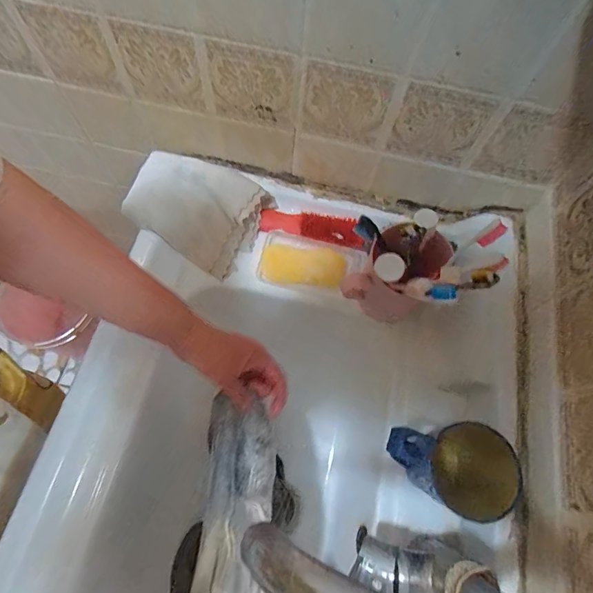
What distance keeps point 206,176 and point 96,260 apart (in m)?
0.200

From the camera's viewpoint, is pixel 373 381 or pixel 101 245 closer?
pixel 101 245

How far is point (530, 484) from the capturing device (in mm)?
380

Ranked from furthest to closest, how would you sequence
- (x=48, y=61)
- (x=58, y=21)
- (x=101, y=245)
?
(x=48, y=61)
(x=58, y=21)
(x=101, y=245)

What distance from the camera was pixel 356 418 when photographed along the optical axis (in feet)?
1.779

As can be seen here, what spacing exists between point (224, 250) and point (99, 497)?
32.1cm

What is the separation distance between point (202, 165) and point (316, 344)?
280 mm

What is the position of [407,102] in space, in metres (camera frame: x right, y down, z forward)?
(0.112, -0.197, 0.401)

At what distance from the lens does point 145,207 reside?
0.503m

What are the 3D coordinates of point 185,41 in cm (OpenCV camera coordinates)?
(-11.0, -25.4, 38.9)

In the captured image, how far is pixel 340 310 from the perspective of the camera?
506mm

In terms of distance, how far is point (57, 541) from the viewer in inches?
15.99

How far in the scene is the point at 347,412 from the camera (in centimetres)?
54.7

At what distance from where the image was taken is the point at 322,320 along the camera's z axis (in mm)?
522

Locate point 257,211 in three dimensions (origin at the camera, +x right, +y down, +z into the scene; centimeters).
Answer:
(-5.3, -11.4, 52.7)

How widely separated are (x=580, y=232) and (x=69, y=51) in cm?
57.5

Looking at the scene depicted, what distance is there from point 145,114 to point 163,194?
100mm

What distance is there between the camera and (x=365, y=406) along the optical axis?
536mm

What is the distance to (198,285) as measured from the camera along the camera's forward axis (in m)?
0.528

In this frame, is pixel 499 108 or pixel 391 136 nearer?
pixel 499 108

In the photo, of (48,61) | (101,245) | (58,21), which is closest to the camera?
(101,245)

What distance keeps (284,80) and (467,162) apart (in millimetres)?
221

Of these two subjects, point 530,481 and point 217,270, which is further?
point 217,270
